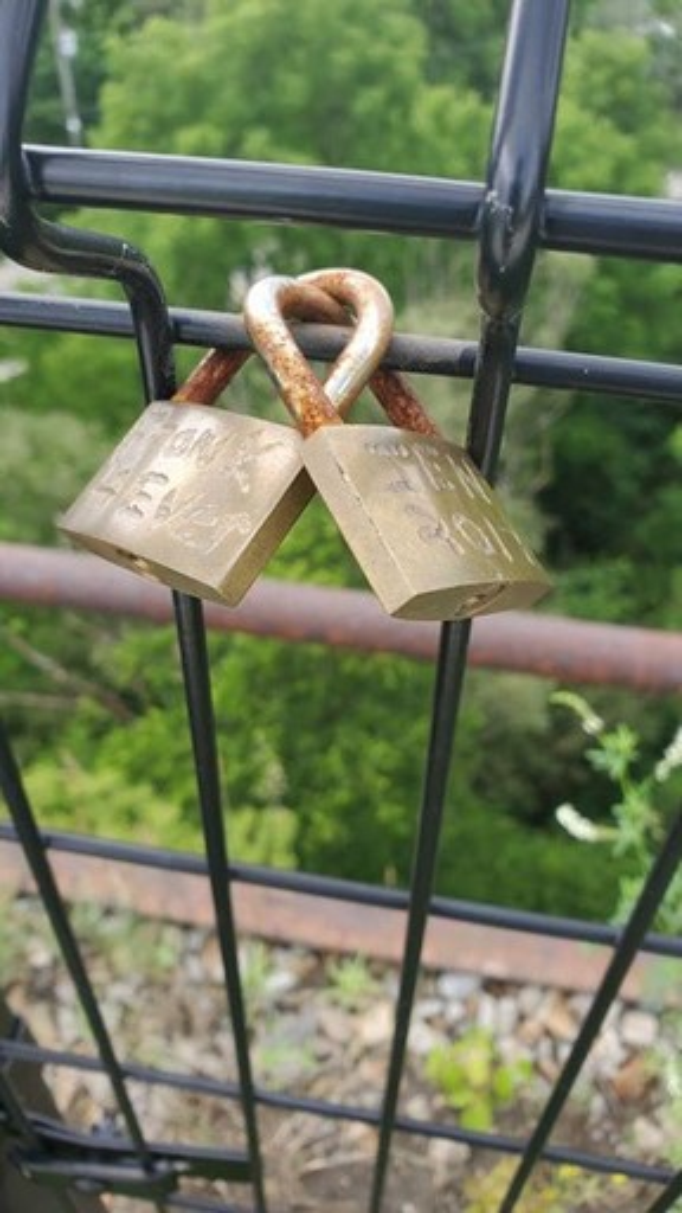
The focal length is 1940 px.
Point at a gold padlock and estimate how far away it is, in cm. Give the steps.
Position in the image: (401, 493)
Edges: (245, 306), (500, 610)
Size in pixels = sqrt((500 - 245)^2 + (610 - 306)^2) = 397 px
Real size ≈ 6.6 cm
Depth = focal length * real size / size in pixels = 1940 * 6.6 / 397 = 32.3 cm
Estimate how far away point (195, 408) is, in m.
0.338
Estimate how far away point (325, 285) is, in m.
0.345
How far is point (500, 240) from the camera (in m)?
0.303
